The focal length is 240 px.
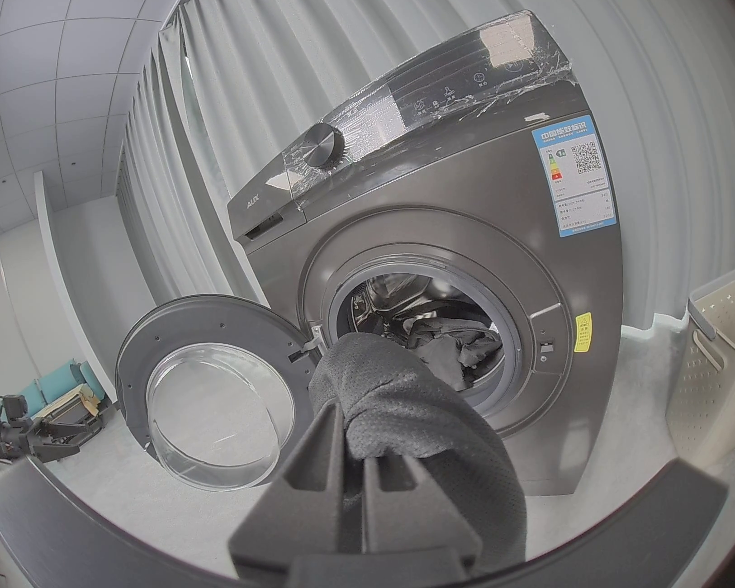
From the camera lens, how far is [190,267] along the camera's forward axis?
1433 millimetres

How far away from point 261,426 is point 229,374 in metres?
0.136

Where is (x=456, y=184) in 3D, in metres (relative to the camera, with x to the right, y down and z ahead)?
(0.097, -0.115, 0.228)

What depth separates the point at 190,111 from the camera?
927 mm

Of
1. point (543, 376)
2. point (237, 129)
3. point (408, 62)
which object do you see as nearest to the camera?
point (408, 62)

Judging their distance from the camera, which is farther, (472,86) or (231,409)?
(231,409)

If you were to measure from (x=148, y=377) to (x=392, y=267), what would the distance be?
48.5cm

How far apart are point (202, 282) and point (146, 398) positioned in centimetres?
136.6

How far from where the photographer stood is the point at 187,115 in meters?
0.923

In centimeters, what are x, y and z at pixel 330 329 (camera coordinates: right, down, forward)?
(-6.7, 6.7, 43.2)

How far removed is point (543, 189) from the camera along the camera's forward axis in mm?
190

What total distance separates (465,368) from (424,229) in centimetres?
29.3

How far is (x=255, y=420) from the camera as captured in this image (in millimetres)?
414

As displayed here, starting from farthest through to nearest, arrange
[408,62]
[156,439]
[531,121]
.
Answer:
[156,439] → [408,62] → [531,121]

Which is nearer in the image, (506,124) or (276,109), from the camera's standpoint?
(506,124)

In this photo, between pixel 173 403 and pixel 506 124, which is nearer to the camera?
pixel 506 124

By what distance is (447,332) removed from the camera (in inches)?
20.85

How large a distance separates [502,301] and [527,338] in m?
0.063

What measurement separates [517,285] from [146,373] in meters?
0.612

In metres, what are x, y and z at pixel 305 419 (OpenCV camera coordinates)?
(-0.124, 0.263, 0.450)

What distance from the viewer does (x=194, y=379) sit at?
35.6cm

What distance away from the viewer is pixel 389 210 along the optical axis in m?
0.285

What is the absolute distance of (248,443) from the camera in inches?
16.40
